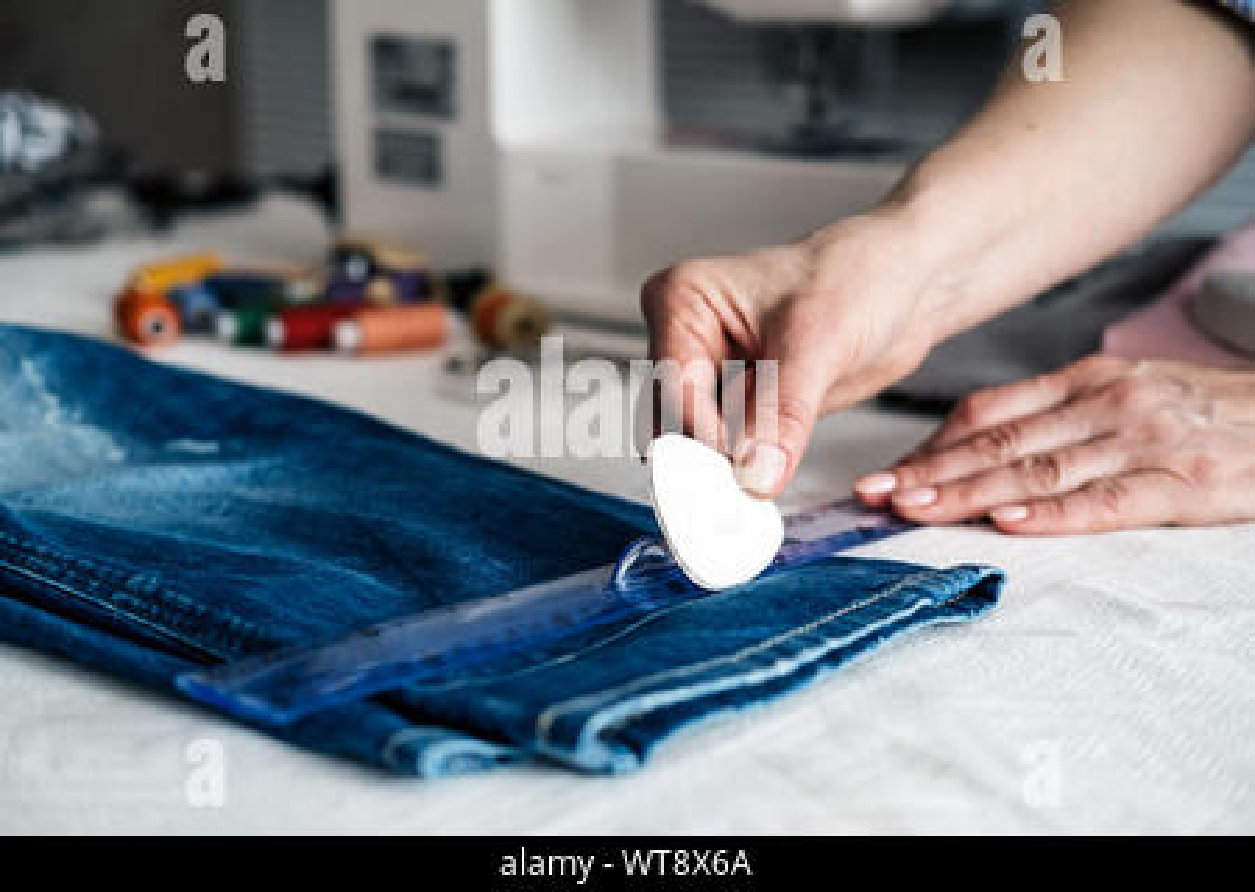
width of the spool of thread at (391,330) (cm)? Roughly is fine. Answer in JSON.
=> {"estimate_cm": 2}
What's the physical length of the spool of thread at (391,330) (cm)? Roughly is fine. Answer in JSON.
=> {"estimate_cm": 6}
Which of these is closer to the viewer: the spool of thread at (391,330) or the clear plastic ruler? Answer in JSON.
=> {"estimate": "clear plastic ruler"}
